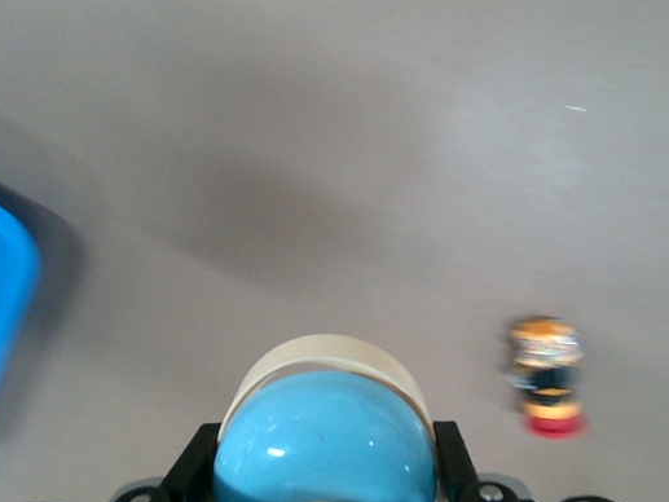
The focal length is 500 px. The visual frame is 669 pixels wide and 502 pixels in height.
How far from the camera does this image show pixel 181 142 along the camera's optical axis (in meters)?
0.339

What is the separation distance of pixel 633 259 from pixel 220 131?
290 mm

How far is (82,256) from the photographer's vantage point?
0.368 meters

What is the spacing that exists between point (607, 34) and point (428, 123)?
0.118 metres

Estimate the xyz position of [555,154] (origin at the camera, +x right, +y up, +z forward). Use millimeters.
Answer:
(142, 62, 315)

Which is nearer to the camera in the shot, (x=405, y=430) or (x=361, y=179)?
(x=405, y=430)

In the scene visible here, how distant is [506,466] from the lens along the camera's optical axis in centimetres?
38.1

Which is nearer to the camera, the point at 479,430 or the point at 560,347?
the point at 560,347

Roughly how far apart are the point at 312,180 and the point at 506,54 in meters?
0.145

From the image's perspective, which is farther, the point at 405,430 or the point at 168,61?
the point at 168,61

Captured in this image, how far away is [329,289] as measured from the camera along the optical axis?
356mm

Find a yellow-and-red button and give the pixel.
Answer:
(546, 375)

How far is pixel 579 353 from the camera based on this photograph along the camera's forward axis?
349 mm

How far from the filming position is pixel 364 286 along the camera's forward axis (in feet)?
1.158

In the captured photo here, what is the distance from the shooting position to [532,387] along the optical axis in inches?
13.26

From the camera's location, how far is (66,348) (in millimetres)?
391

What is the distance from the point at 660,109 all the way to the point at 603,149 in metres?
0.040

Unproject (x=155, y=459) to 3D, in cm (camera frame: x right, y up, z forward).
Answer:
(-14.5, -17.1, 41.2)
